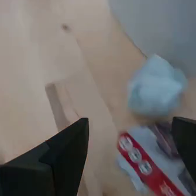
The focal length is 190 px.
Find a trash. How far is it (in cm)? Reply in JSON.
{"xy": [157, 89], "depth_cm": 11.8}
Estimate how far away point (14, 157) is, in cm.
14.8
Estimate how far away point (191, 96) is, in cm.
15.2
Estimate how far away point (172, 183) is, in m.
0.118
